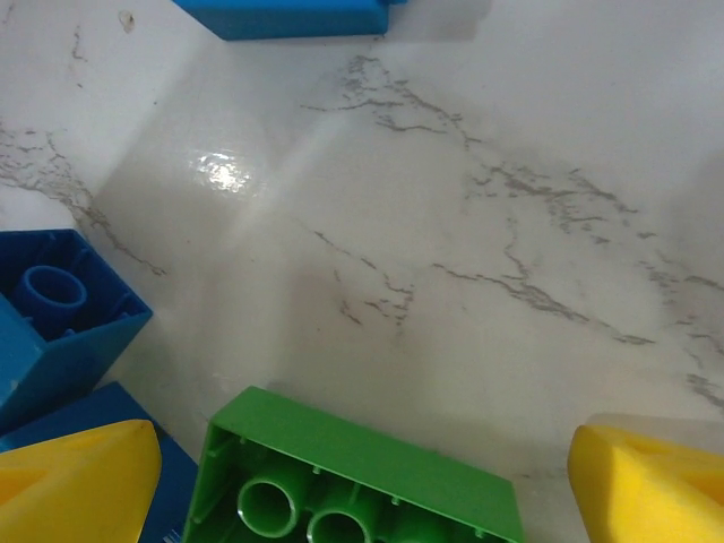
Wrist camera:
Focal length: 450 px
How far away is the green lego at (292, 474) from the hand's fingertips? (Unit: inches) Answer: 0.7
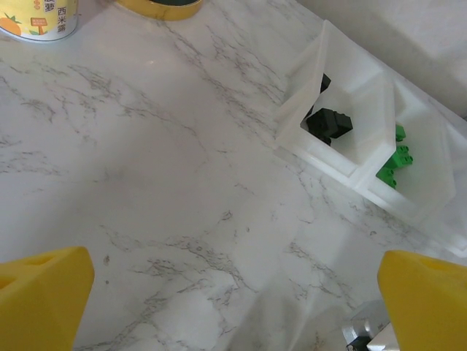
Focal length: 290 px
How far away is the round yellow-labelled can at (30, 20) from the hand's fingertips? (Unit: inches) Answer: 10.5
